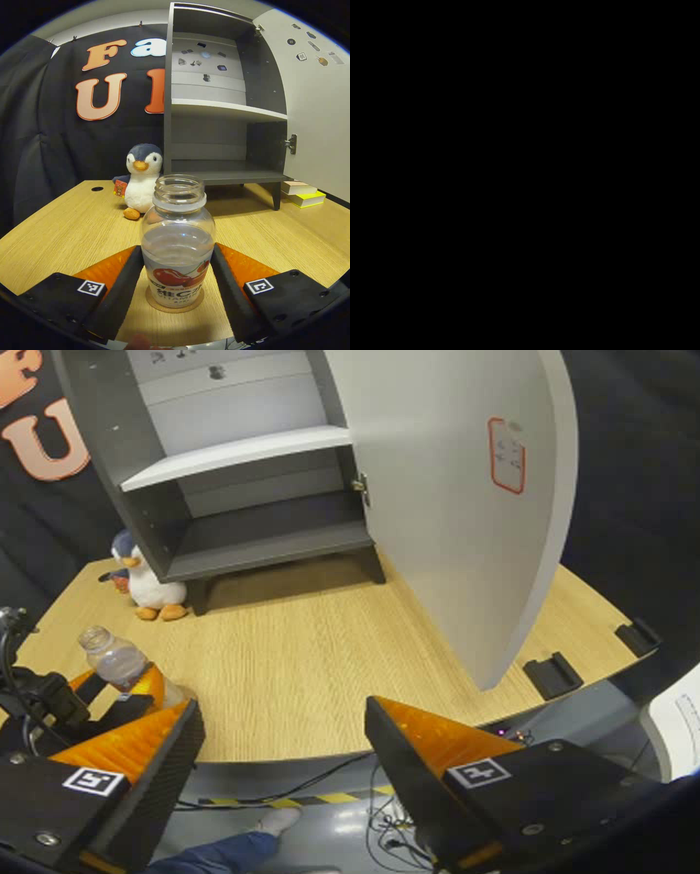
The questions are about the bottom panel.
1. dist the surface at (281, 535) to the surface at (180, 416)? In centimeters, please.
Around 42.7 cm, point to point.
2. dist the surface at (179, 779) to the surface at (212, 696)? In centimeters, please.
Around 40.6 cm, point to point.
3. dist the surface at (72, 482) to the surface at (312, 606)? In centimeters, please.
Around 90.8 cm, point to point.
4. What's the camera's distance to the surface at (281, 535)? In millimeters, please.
The camera is 657 mm from the surface at (281, 535).
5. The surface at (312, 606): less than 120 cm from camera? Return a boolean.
true
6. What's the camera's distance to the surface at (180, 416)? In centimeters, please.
Approximately 57.2 cm.
